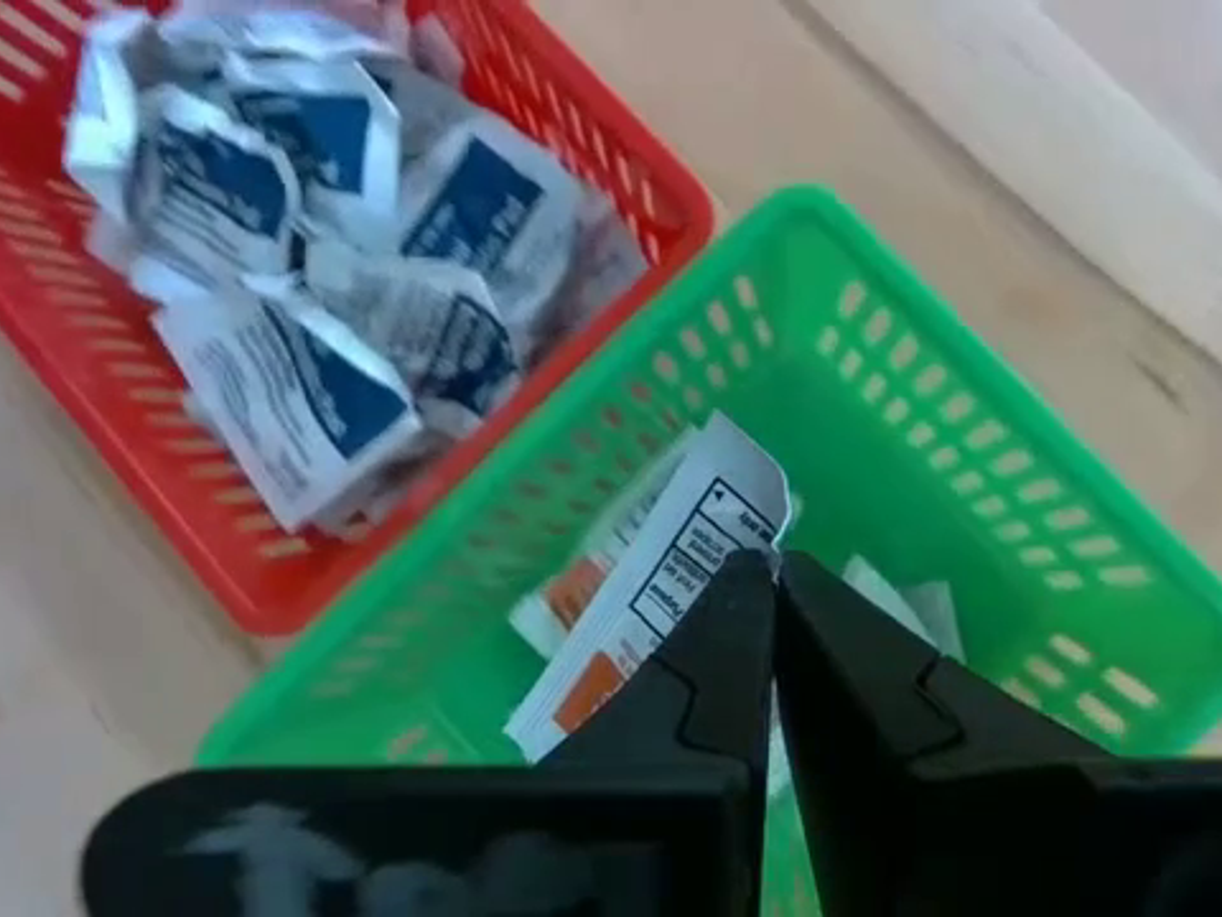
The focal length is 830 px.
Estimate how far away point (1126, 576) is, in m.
0.149
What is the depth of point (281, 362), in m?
0.158
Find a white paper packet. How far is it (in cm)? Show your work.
Position in the image: (217, 187)
Opposite edges: (201, 281), (231, 119)
Apparent size = sqrt((231 - 201)^2 + (281 - 119)^2) = 165 px
Real size ≈ 3.2 cm
Depth = focal length * real size / apparent size = 830 * 3.2 / 165 = 16.1 cm
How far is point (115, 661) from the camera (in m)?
0.211
